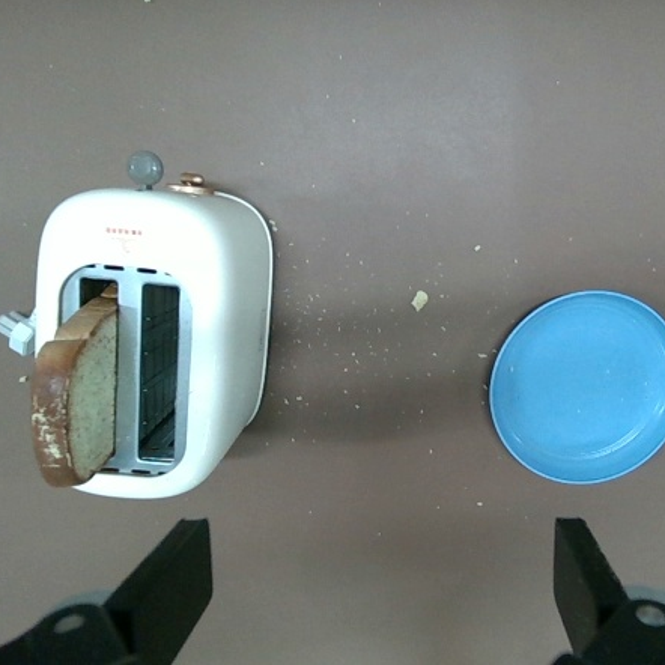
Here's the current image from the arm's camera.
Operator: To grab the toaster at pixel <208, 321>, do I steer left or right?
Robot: left
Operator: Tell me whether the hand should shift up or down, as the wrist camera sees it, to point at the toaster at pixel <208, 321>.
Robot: up
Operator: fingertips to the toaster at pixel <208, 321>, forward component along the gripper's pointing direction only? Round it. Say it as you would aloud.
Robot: twenty-four centimetres
